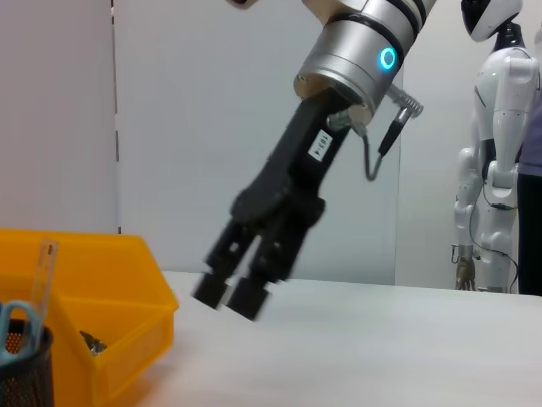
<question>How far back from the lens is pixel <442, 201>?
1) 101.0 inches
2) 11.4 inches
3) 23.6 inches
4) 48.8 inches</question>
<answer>1) 101.0 inches</answer>
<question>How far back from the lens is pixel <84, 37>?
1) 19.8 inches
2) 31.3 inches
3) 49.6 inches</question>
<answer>2) 31.3 inches</answer>
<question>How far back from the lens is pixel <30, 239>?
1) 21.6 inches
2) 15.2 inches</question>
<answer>1) 21.6 inches</answer>
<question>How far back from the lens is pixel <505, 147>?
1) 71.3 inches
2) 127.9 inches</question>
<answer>1) 71.3 inches</answer>
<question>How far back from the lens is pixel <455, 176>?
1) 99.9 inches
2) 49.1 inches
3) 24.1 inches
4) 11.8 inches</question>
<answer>1) 99.9 inches</answer>
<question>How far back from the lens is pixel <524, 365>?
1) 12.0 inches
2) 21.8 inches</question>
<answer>2) 21.8 inches</answer>
